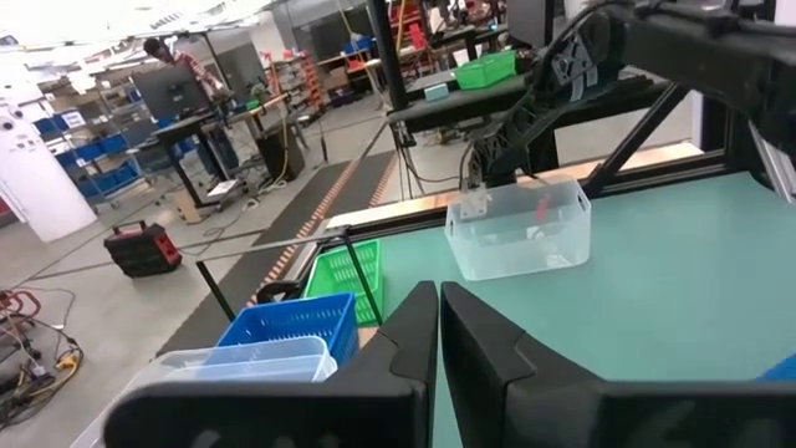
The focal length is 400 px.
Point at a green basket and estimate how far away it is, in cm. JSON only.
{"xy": [490, 69], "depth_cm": 107.4}
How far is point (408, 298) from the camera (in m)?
0.094
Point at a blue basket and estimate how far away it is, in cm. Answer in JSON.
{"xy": [319, 316], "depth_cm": 47.4}
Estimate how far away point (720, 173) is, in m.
0.626
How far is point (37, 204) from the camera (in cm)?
440.2
